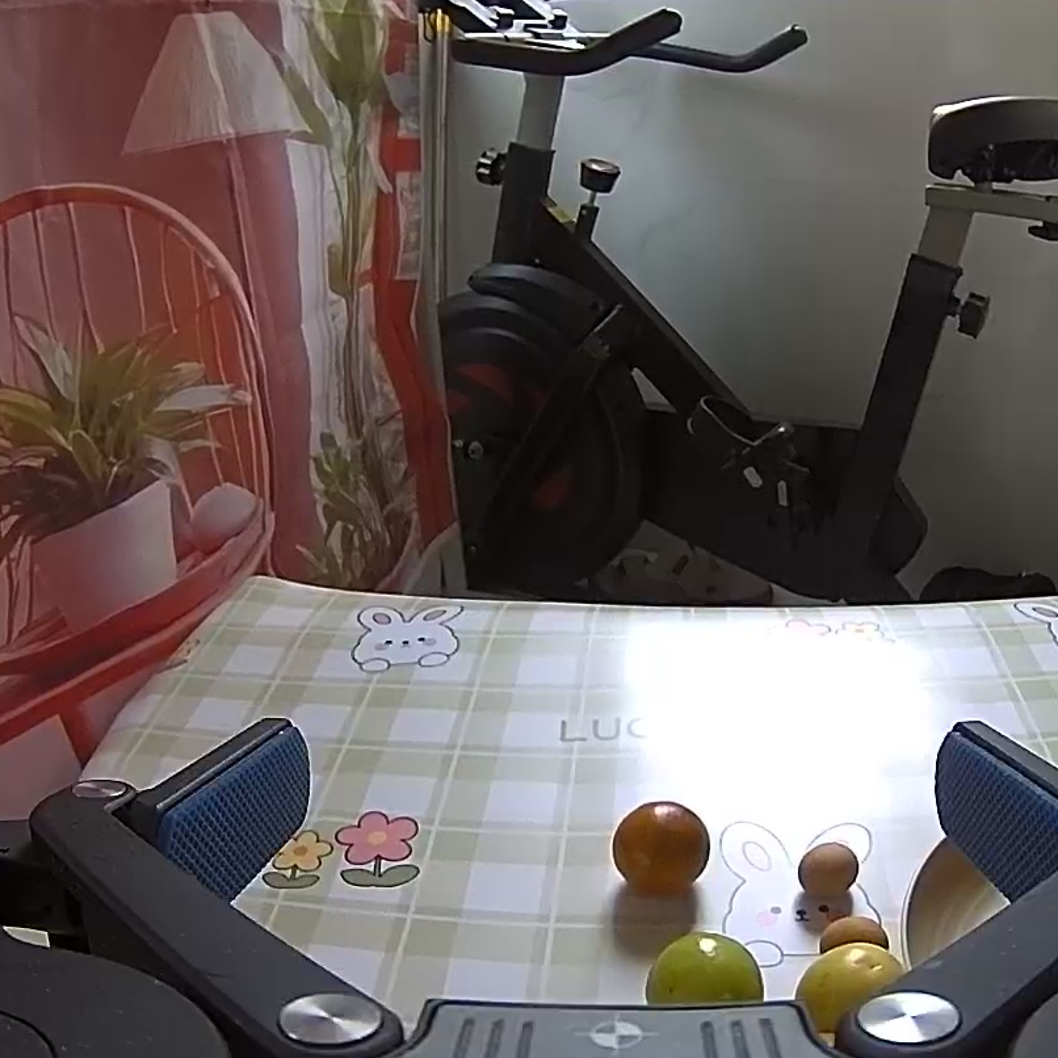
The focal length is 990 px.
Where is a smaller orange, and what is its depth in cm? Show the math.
Location: (663, 847)
Opposite edges: (612, 848), (709, 848)
Apparent size = 709 - 612 = 97 px
Real size ≈ 4.3 cm
Distance from the camera = focal length · real size / apparent size = 990 · 4.3 / 97 = 43.9 cm
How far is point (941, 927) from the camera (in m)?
0.38
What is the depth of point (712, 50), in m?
1.38
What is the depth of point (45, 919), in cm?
8.4
